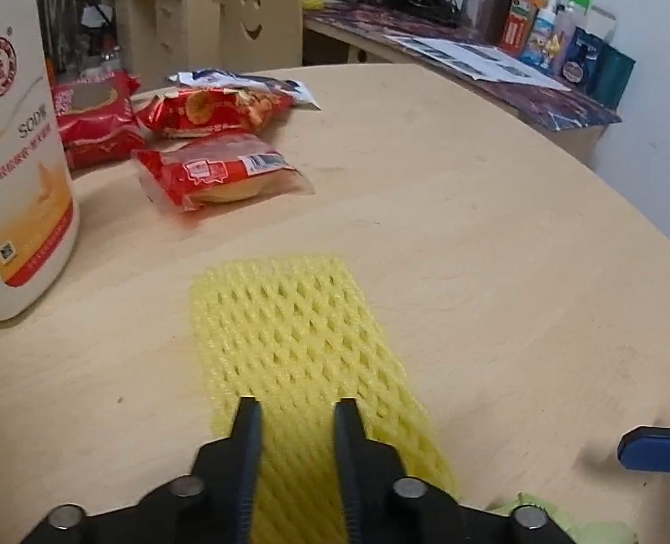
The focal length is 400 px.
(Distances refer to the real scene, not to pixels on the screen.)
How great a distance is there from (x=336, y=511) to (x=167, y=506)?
0.203 feet

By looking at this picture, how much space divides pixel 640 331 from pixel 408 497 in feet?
0.721

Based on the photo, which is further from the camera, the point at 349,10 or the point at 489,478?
the point at 349,10

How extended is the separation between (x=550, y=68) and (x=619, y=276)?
2.488ft

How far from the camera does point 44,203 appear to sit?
0.432ft

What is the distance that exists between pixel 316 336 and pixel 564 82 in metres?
0.906

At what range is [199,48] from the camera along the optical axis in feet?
4.100

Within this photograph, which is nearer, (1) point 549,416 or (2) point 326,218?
(1) point 549,416

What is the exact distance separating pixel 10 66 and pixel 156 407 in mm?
134

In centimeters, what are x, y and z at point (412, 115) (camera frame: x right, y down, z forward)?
(7.1, -14.1, 34.1)

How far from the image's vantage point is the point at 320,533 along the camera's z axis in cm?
10.2

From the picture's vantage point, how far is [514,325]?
7.11 inches

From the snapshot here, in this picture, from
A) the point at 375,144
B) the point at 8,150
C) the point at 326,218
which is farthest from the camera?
the point at 375,144

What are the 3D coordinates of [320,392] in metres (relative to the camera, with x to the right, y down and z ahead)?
(-0.005, 0.040, 0.131)

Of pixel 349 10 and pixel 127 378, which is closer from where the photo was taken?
pixel 127 378

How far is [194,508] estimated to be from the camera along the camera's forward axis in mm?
65

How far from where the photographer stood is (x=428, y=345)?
163 mm

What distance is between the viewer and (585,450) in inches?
5.42

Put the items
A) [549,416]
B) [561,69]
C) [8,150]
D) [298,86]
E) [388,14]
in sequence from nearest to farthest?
[8,150] < [549,416] < [298,86] < [561,69] < [388,14]

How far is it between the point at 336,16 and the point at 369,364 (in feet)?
2.571

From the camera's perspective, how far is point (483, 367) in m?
0.160

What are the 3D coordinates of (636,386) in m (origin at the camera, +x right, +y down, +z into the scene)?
(0.166, 0.056, 0.167)

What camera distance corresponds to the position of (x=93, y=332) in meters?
0.139
